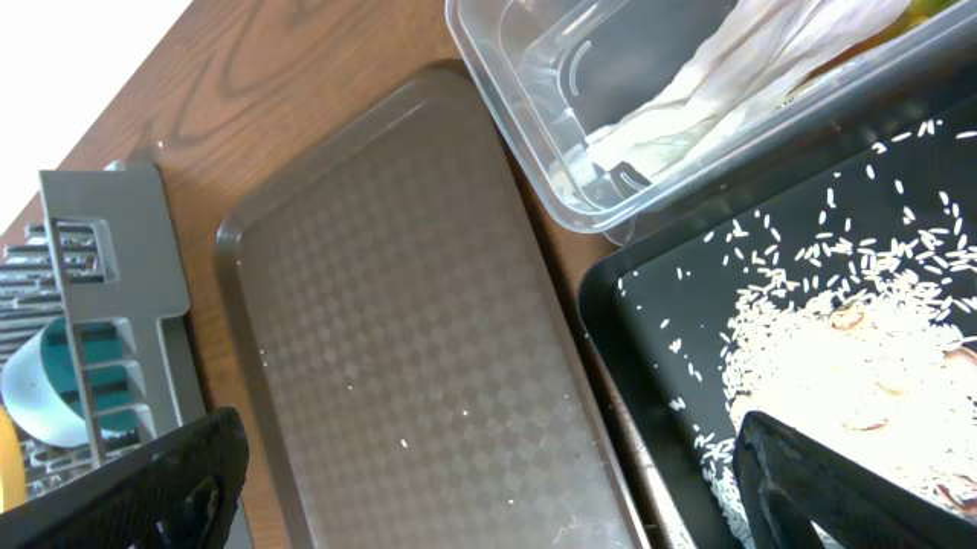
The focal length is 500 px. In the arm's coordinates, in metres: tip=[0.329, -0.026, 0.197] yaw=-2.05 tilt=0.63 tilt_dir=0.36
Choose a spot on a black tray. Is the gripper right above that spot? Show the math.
Black tray: at (657, 351)
Going straight down, the gripper lands at: (661, 328)
Error right in the image ≈ -0.002 m
Error up in the image ≈ -0.013 m
Image right, in the arm's axes = (cos(yaw), sin(yaw)) = (cos(-2.05), sin(-2.05)) = (-0.461, -0.887)
Image up, in the arm's axes = (-sin(yaw), cos(yaw)) = (0.887, -0.461)
Move = error right * image right + error up * image up = -0.002 * (-0.461, -0.887) + (-0.013) * (0.887, -0.461) = (-0.011, 0.008) m
Target = tip + move = (0.329, -0.026) + (-0.011, 0.008) = (0.318, -0.018) m
Distance to move = sqrt((-0.011)^2 + 0.008^2) = 0.014 m
Lined up (within 0.02 m)? 0.014 < 0.02, so yes
